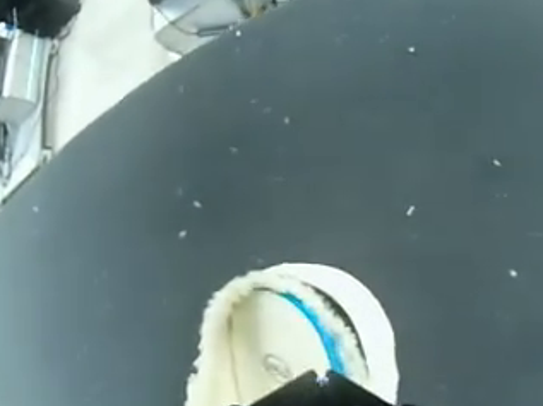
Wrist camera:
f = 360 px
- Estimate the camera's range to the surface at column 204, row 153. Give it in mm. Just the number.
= 195
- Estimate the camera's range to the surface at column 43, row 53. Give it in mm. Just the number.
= 1562
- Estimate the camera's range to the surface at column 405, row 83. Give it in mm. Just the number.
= 153
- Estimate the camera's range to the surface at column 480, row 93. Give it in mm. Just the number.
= 138
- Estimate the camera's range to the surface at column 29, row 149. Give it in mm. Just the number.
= 1496
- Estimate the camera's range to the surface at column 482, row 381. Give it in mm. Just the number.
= 125
